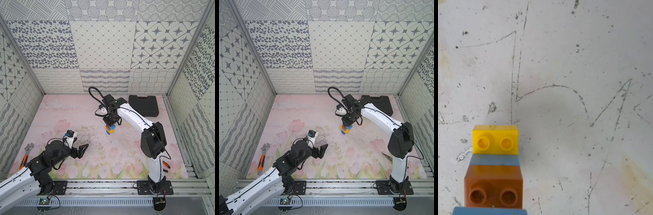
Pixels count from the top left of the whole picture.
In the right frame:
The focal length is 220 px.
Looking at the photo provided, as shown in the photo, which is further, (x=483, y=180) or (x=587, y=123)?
(x=587, y=123)

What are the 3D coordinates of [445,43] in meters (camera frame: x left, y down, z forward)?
(0.089, -0.054, 0.189)

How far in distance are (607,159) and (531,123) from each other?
0.256ft

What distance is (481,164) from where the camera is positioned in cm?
13.0

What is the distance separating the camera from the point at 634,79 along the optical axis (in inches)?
8.90

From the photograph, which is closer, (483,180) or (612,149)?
(483,180)

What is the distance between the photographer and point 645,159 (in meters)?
0.237

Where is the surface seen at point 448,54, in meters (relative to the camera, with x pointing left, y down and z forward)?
(0.087, -0.045, 0.190)

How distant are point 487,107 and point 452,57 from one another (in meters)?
0.053

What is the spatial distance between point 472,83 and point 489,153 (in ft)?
0.249

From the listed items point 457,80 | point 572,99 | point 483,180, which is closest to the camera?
point 483,180

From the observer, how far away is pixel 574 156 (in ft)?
0.734

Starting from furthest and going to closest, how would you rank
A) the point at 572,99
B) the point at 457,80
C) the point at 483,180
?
the point at 572,99 > the point at 457,80 > the point at 483,180

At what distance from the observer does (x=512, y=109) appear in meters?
0.207

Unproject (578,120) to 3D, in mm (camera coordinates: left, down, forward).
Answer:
(-27, 11, 220)

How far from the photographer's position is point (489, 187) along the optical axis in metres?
0.113

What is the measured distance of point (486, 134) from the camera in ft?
0.485

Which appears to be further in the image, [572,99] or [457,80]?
[572,99]

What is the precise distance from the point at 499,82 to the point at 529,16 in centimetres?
5.7

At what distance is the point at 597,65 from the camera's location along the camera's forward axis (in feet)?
0.716

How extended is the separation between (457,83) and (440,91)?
1.8 cm

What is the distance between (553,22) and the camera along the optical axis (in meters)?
0.206

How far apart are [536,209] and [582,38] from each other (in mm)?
155
